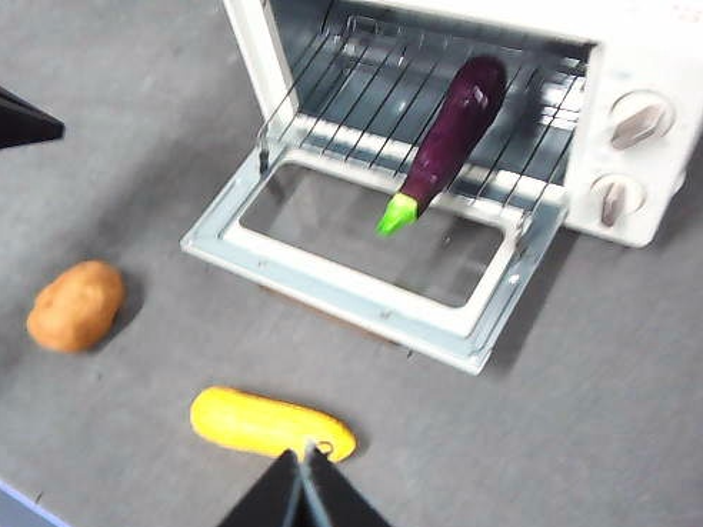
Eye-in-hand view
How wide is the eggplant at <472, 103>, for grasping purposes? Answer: I'd put it at 0.037 metres.
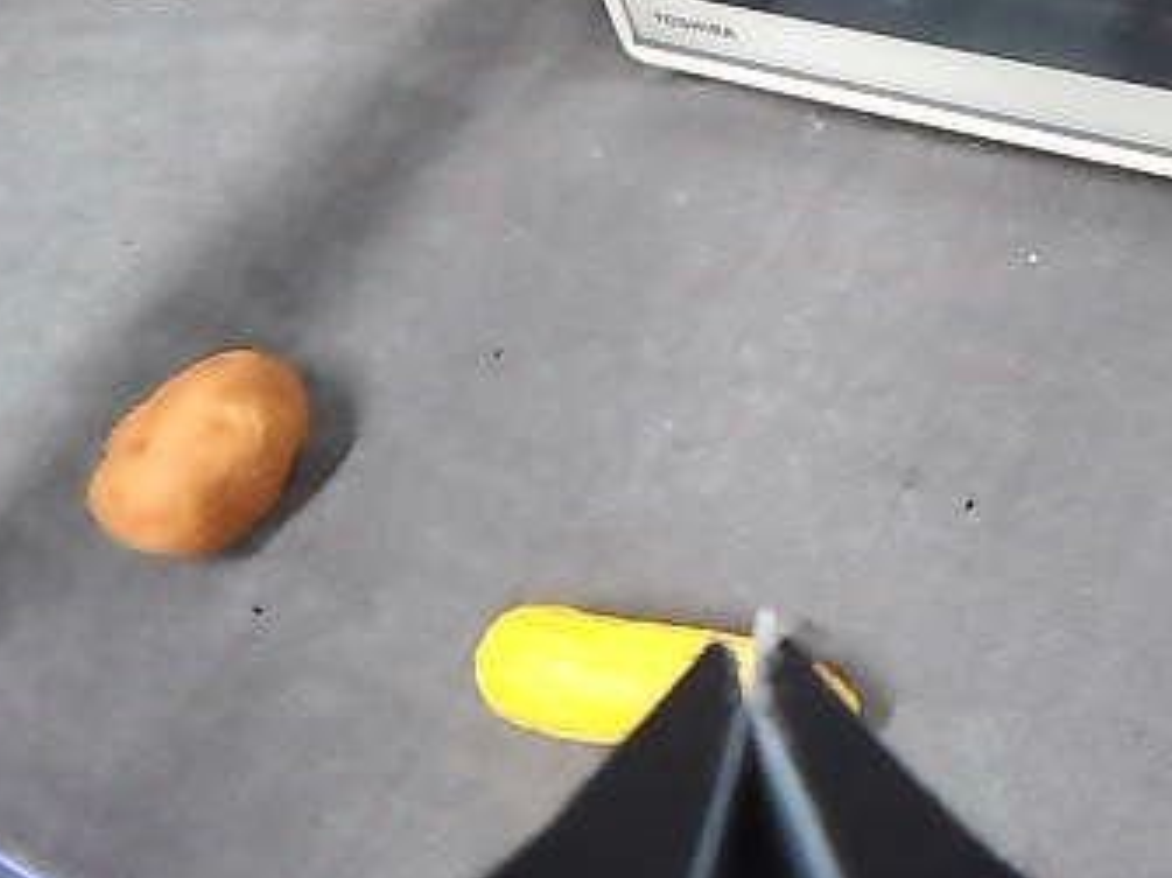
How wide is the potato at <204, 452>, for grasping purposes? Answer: I'd put it at 0.063 metres.
